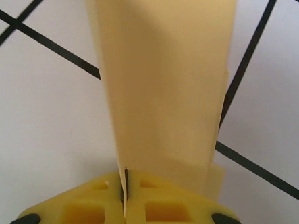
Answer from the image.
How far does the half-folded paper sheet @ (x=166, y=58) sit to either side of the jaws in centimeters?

Right 2.0 centimetres

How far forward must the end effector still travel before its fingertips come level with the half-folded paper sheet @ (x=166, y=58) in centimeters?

4.7 centimetres

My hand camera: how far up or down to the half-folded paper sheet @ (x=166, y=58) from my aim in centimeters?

Up 3.0 centimetres

